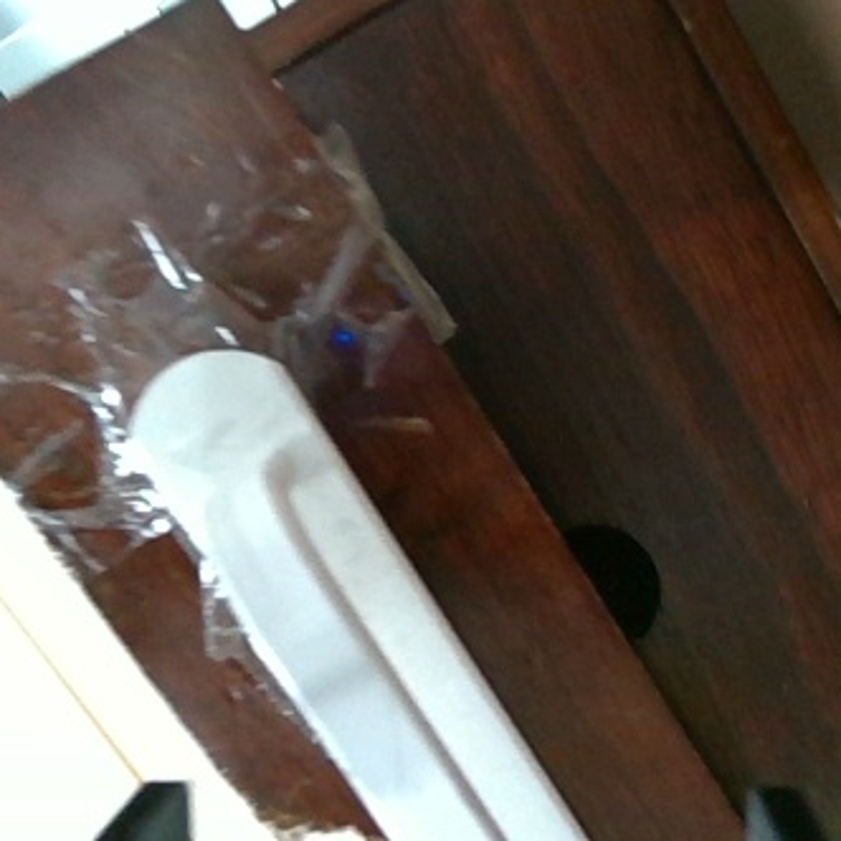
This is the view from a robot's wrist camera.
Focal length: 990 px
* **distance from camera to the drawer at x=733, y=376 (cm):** 28
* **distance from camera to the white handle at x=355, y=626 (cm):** 19
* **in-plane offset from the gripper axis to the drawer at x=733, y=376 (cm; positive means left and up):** -7, +5
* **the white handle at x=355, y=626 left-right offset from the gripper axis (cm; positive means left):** +2
